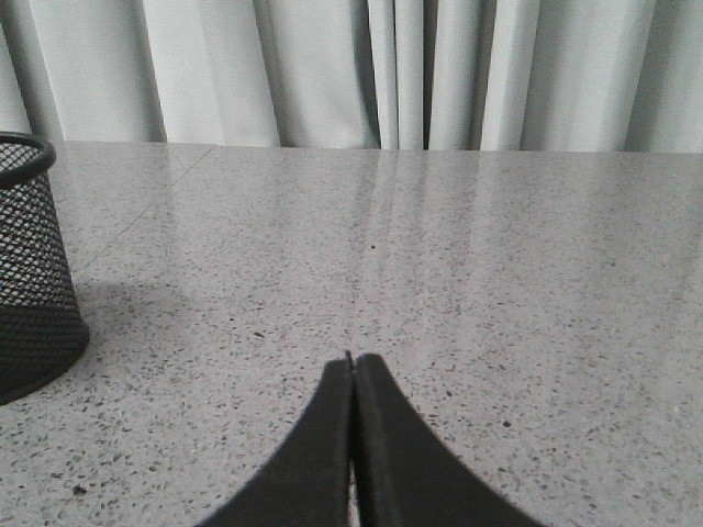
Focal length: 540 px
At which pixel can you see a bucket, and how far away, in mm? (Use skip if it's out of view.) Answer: (x=30, y=262), 226 millimetres
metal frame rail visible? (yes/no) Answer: no
